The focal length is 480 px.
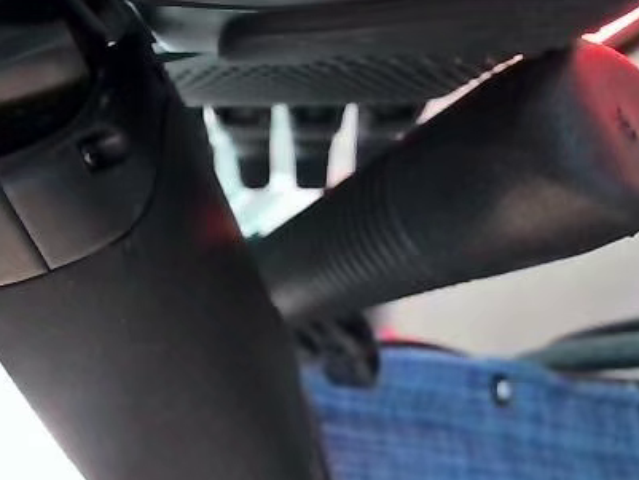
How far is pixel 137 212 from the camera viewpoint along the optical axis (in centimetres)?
5.5

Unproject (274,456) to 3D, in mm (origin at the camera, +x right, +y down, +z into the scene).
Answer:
(-7, 32, 69)

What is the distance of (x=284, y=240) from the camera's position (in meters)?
0.123

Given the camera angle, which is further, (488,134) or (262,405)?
(488,134)

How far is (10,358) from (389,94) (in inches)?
2.80

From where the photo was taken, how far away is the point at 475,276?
4.13 inches

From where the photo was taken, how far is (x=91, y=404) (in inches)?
2.42

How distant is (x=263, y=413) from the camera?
0.068 m

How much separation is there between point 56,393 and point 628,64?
0.116m

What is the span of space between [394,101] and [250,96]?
0.026 meters

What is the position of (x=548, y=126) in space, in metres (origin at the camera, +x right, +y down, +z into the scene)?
(0.039, -0.020, 0.090)

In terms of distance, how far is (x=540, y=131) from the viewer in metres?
0.090

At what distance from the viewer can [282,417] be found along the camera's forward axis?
0.229ft

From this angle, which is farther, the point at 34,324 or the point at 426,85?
the point at 426,85

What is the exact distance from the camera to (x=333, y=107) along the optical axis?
121 mm

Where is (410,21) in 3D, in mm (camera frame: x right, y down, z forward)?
(10, -25, 57)

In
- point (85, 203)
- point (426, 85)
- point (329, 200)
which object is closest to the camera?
point (85, 203)

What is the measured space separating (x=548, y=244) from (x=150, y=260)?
0.237 ft

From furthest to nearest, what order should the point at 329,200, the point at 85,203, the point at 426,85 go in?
the point at 329,200 > the point at 426,85 > the point at 85,203

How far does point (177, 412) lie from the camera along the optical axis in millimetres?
64

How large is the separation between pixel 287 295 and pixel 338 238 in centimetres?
2.9

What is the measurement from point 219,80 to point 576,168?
0.207ft
